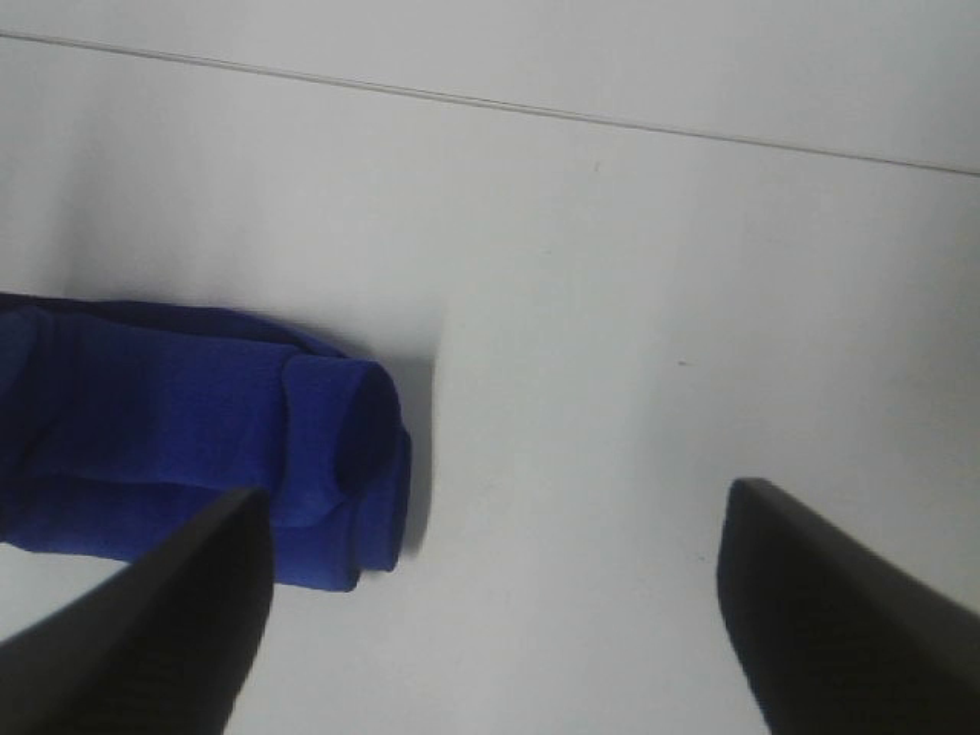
<question>Side of the blue cloth at column 141, row 409 with respect to the end effector: left or right? Reply in plain English.</question>
<answer>To bring the tool in line with the blue cloth at column 141, row 409, nudge it left.</answer>
